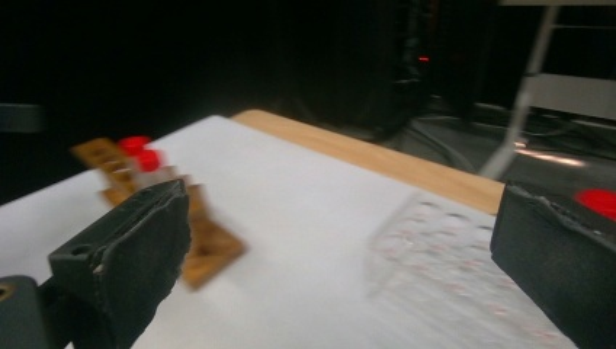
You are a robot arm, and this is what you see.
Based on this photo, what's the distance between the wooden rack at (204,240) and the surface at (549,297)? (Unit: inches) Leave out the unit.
12.4
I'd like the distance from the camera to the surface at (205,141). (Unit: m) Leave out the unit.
0.561
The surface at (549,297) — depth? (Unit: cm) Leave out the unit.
7.0
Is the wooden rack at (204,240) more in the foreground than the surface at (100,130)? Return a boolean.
true
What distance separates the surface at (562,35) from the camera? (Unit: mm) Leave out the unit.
1460
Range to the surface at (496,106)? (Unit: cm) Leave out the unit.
197.8
